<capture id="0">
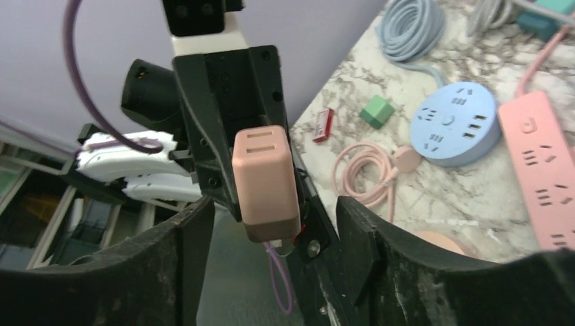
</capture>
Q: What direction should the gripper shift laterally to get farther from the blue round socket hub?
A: left
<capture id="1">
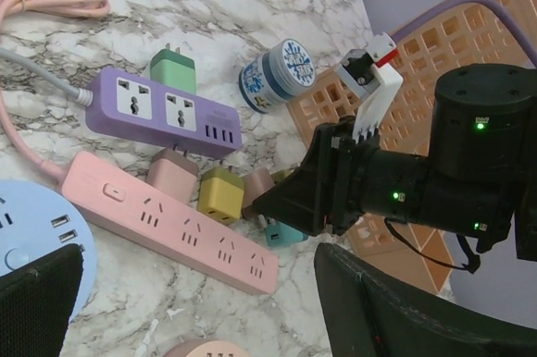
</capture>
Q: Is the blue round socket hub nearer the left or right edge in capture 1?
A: left
